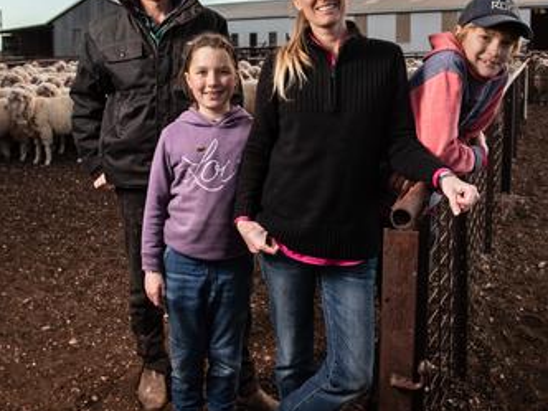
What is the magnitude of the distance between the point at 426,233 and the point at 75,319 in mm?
3234

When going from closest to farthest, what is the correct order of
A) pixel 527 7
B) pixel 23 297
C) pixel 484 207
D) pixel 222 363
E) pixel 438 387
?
pixel 222 363 → pixel 438 387 → pixel 23 297 → pixel 484 207 → pixel 527 7

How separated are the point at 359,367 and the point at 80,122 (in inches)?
78.2

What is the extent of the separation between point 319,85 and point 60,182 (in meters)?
7.57

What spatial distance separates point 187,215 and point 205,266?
0.79ft

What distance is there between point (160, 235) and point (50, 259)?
350 cm

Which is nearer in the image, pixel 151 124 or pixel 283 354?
pixel 283 354

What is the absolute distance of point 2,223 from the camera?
271 inches

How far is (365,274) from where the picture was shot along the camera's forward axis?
2.29 metres

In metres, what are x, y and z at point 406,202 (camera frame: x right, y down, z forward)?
(0.44, -0.01, 1.99)

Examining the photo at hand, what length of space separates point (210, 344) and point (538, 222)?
5184 millimetres

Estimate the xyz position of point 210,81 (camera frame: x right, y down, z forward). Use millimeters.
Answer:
(-273, -533, 2527)

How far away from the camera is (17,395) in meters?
3.61

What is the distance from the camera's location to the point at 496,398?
352 cm

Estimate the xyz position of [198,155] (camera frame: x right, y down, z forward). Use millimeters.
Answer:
(-328, -218, 2583)

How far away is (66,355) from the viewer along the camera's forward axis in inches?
159

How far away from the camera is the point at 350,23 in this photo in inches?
92.1

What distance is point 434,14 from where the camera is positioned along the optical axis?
3932 cm

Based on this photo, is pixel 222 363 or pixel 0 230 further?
pixel 0 230

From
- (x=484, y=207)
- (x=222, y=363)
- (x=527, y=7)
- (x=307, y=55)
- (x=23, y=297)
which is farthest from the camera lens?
(x=527, y=7)

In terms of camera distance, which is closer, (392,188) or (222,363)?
(392,188)

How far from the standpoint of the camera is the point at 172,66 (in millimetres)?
2949

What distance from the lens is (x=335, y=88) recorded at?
2186 millimetres
